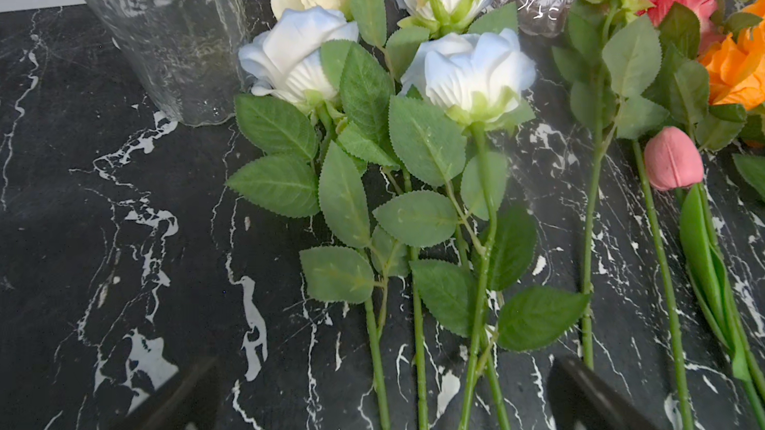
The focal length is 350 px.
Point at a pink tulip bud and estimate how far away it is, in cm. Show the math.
Location: (673, 161)
Opposite edges: (666, 127), (678, 186)
Apparent size = √((678 − 666)² + (186 − 127)²) = 60 px
Physical size ≈ 4.3 cm
Depth = focal length × physical size ÷ apparent size = 350 × 4.3 ÷ 60 = 25.1 cm
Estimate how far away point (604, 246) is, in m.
0.255
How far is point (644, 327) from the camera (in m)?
0.236
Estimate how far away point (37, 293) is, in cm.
18.8
